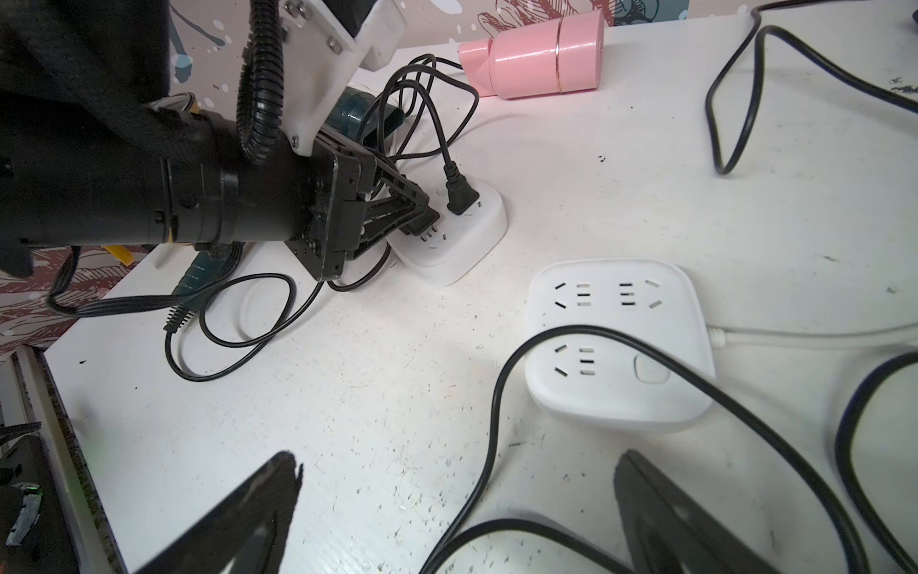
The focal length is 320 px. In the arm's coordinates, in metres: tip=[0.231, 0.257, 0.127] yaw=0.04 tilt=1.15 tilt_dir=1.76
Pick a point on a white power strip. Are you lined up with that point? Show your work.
White power strip: at (441, 254)
Where the gripper would land if it went straight down: (521, 508)
Gap right in the picture ≈ -0.040 m
Gap up in the picture ≈ 0.161 m
Picture right, in the arm's axes = (cos(yaw), sin(yaw)) = (cos(0.04), sin(0.04)) = (0.999, 0.040)
Picture up, in the arm's axes = (-sin(yaw), cos(yaw)) = (-0.040, 0.999)
Move = gap right × picture right + gap up × picture up = -0.040 × (0.999, 0.040) + 0.161 × (-0.040, 0.999) = (-0.046, 0.159) m
Target = tip + move = (0.231, 0.257) + (-0.046, 0.159) = (0.185, 0.416) m
Length of the move = √((-0.046)² + 0.159²) = 0.166 m
Lined up (within 0.02 m)? 0.166 ≥ 0.02, so no
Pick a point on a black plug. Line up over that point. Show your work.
Black plug: at (464, 196)
Where the gripper would land if it went straight down: (521, 508)
Gap right in the picture ≈ -0.017 m
Gap up in the picture ≈ 0.206 m
Picture right, in the arm's axes = (cos(yaw), sin(yaw)) = (cos(0.04), sin(0.04)) = (0.999, 0.040)
Picture up, in the arm's axes = (-sin(yaw), cos(yaw)) = (-0.040, 0.999)
Move = gap right × picture right + gap up × picture up = -0.017 × (0.999, 0.040) + 0.206 × (-0.040, 0.999) = (-0.025, 0.205) m
Target = tip + move = (0.231, 0.257) + (-0.025, 0.205) = (0.206, 0.462) m
Length of the move = √((-0.025)² + 0.205²) = 0.207 m
Lined up before moving (within 0.02 m)? 0.207 ≥ 0.02, so no
